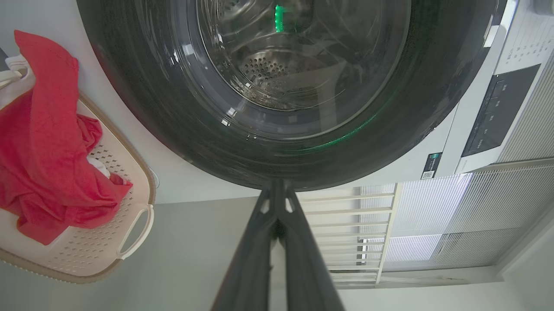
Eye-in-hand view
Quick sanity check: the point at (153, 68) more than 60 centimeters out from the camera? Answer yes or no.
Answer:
No.
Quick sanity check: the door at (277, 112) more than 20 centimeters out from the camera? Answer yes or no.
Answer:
Yes.
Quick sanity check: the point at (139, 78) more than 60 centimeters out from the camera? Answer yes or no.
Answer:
No.
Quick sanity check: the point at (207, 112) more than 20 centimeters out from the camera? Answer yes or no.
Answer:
Yes.
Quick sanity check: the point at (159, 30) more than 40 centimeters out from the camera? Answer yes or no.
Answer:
No.
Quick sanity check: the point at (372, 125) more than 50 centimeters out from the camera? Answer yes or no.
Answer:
No.
